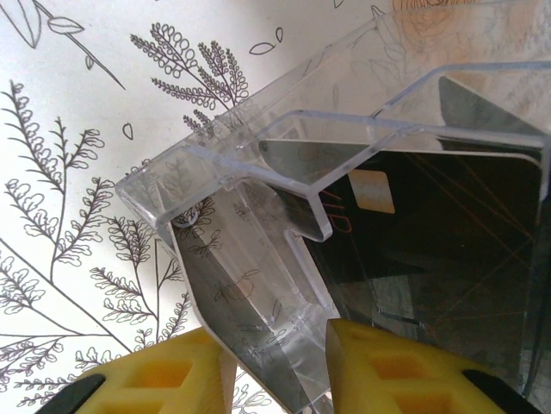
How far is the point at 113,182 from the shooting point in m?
0.090

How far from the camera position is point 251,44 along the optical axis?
0.094 metres

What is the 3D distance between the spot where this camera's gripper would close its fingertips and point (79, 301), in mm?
60

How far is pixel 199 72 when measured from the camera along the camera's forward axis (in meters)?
0.090

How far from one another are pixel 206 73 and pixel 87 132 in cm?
3.4

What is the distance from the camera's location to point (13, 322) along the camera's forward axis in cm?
9.1

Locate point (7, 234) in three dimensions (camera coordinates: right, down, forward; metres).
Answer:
(-0.067, 0.007, 0.082)

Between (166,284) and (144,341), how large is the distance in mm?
23

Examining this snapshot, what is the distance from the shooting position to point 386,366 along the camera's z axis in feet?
0.234

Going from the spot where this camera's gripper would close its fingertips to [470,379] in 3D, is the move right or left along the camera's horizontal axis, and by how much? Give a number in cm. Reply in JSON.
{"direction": "right", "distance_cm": 3.4}

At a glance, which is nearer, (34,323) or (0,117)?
(0,117)

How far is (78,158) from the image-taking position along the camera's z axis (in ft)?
0.274

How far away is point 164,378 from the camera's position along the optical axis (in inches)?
2.83

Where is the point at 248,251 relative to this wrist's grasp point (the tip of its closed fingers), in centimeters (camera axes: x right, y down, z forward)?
(-1.1, -2.0, 2.3)

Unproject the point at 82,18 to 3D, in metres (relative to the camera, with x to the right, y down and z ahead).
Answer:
(-0.043, -0.041, 0.073)

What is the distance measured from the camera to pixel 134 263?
0.102m

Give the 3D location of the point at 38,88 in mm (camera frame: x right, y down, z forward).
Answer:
(-53, -26, 74)

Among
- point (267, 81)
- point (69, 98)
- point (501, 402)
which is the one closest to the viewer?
point (501, 402)

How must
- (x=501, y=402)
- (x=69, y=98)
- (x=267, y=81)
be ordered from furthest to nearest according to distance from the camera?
(x=267, y=81) > (x=69, y=98) > (x=501, y=402)

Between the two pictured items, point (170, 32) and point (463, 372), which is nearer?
point (463, 372)

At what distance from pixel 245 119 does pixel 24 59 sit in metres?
0.052

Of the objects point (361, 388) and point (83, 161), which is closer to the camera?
point (361, 388)

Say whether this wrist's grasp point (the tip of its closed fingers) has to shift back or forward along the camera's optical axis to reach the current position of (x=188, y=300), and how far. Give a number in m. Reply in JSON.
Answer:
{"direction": "forward", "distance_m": 0.024}

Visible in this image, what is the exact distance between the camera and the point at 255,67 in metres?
0.097

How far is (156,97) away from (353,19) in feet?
0.219

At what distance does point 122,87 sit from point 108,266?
51mm
